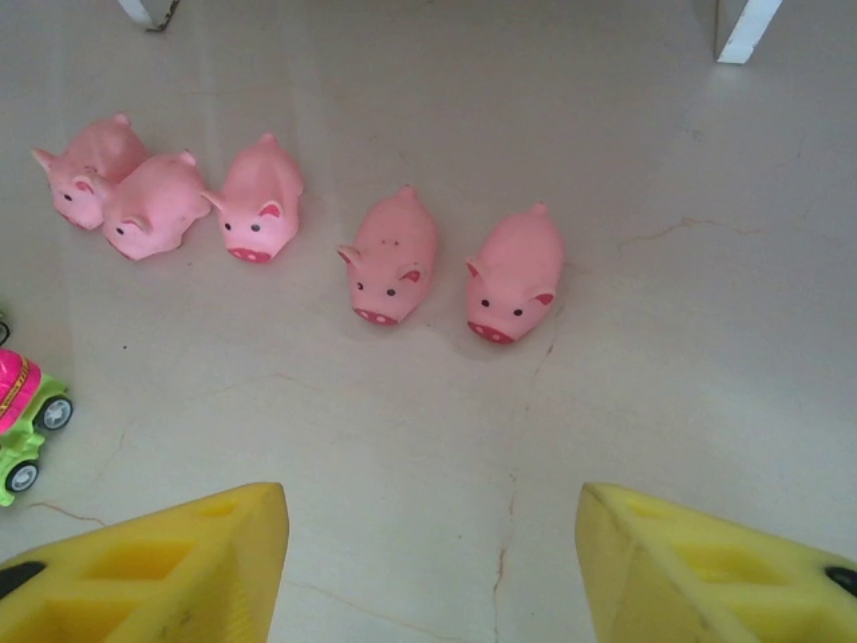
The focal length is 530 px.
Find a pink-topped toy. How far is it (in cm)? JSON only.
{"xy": [516, 271], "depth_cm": 17.7}
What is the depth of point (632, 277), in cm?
19.9
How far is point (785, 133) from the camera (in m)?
0.21
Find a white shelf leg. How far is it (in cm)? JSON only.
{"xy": [733, 34], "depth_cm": 21.4}
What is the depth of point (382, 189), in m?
0.23
